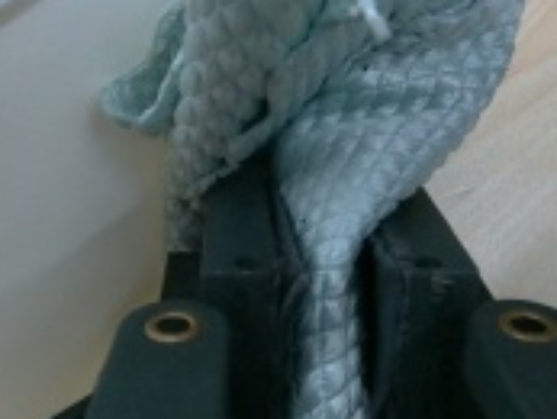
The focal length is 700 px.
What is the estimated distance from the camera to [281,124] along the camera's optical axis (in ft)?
0.308

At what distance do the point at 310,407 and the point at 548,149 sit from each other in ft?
0.545

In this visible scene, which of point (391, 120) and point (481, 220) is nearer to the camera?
point (391, 120)

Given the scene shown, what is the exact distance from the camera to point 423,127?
0.089m

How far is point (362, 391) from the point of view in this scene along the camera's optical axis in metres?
0.083

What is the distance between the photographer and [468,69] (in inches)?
3.53

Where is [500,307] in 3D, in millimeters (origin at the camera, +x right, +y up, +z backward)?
(23, -10, -74)

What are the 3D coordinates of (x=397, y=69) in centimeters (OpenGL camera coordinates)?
(1.5, 1.8, -9.0)

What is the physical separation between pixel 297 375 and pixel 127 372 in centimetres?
2.4

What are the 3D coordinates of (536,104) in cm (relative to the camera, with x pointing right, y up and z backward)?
(8.4, 3.4, -23.0)

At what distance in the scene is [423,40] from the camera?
0.089 meters

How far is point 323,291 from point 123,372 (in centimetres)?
2.7

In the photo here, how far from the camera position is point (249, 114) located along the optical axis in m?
0.094

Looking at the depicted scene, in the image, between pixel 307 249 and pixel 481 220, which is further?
pixel 481 220

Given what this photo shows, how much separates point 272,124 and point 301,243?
1.7 cm

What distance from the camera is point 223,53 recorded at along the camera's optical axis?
89 mm

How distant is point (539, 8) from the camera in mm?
252

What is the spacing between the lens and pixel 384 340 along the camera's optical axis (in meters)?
0.081

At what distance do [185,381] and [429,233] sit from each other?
1.42 inches

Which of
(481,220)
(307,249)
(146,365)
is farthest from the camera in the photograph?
(481,220)

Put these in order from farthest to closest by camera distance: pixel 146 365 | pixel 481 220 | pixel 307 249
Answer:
pixel 481 220, pixel 307 249, pixel 146 365
